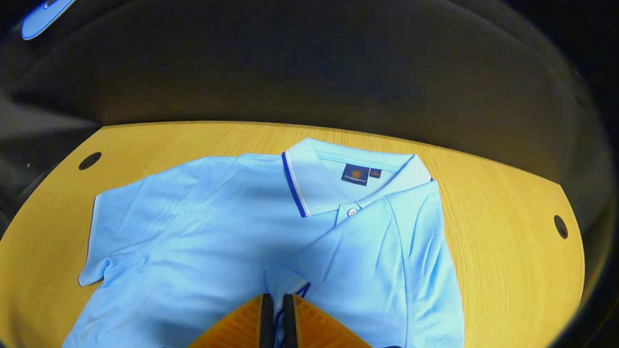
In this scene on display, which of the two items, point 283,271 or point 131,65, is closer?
point 283,271

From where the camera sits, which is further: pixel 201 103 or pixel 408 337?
pixel 201 103

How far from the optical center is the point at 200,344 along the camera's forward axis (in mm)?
63

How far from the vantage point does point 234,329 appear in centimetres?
8.1

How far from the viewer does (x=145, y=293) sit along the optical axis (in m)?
0.122

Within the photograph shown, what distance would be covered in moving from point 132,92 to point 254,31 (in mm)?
231

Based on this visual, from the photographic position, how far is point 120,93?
24.8 centimetres

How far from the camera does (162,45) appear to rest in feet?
0.589

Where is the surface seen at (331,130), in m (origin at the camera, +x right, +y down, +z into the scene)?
(0.030, -0.066, 0.301)

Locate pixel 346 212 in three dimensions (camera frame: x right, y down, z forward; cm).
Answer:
(3.4, 3.9, 20.1)

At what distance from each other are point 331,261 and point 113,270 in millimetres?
197

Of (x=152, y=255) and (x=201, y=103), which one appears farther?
(x=201, y=103)

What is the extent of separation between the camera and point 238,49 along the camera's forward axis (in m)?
0.198

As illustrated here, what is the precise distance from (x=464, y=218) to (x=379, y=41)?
21.8 centimetres

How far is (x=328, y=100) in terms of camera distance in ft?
0.857

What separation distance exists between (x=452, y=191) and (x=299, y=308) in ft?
0.720

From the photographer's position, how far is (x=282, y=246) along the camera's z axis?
17.5cm
